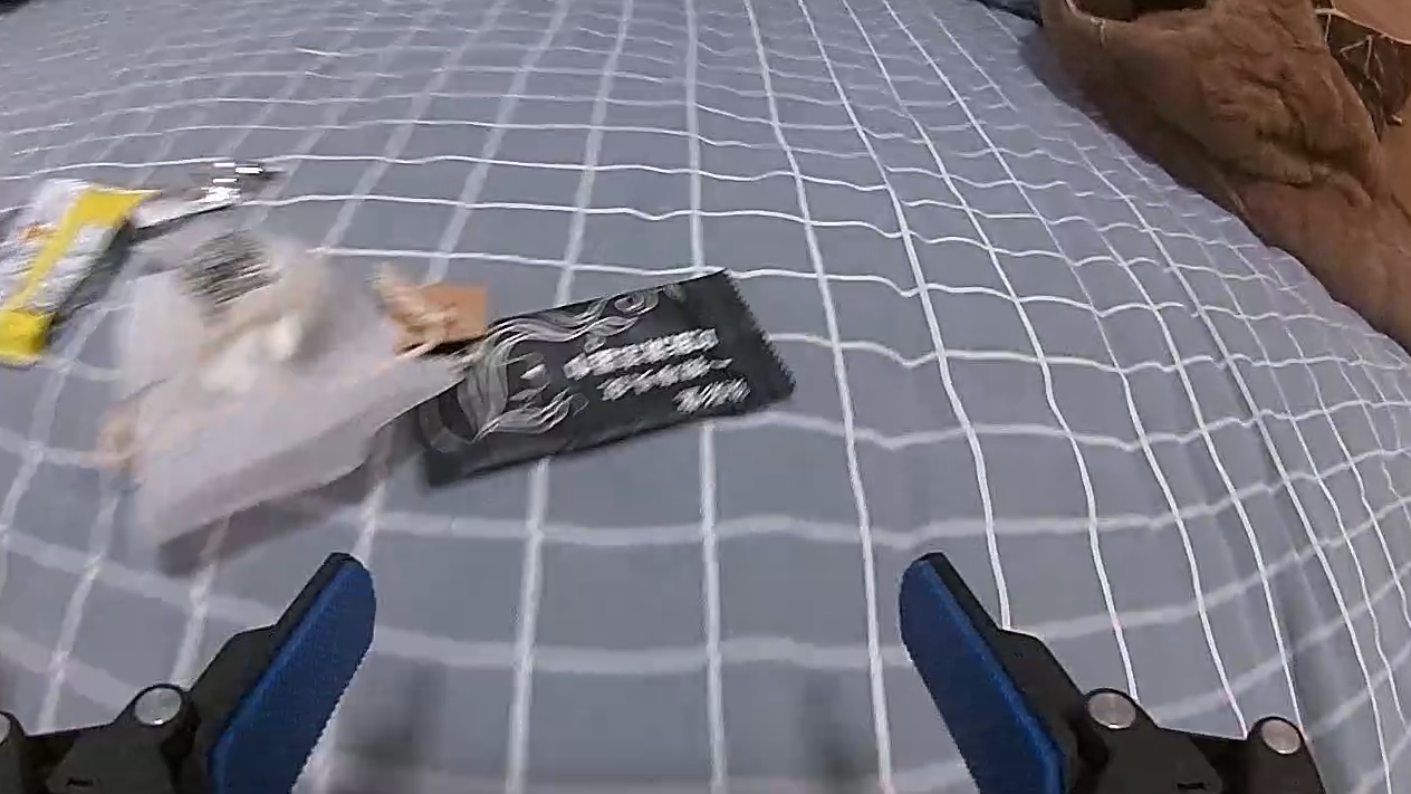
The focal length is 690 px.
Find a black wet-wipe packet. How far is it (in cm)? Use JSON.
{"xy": [592, 373], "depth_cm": 21.9}
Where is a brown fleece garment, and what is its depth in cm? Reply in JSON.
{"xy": [1181, 16], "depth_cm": 37.2}
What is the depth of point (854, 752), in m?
0.15
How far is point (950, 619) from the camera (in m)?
0.09
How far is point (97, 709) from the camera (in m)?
0.13
